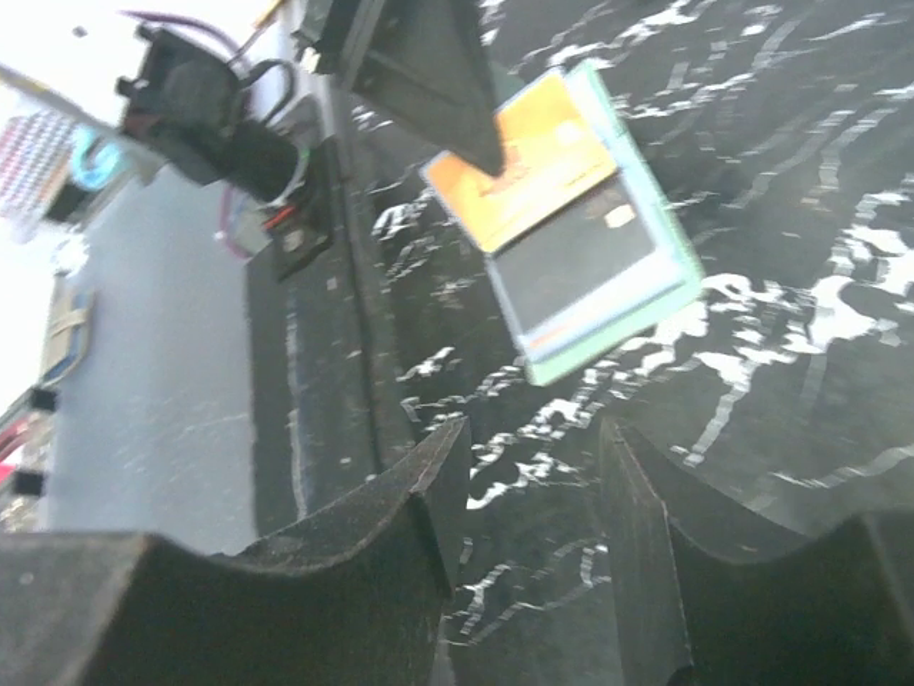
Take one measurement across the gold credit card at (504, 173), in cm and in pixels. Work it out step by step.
True size ~ 8.4 cm
Endpoints: (450, 210), (584, 121)
Size in the image = sqrt((584 - 450)**2 + (210 - 121)**2) = 161 px
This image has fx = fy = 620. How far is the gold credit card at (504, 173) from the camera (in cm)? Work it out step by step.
Depth = focal length * true size / size in the image = 620 * 8.4 / 161 = 32.3 cm
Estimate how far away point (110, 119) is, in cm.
43.7
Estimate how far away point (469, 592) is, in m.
0.32
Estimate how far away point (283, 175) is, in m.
0.53
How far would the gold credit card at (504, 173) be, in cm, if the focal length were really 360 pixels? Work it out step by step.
Depth = focal length * true size / size in the image = 360 * 8.4 / 161 = 18.8 cm
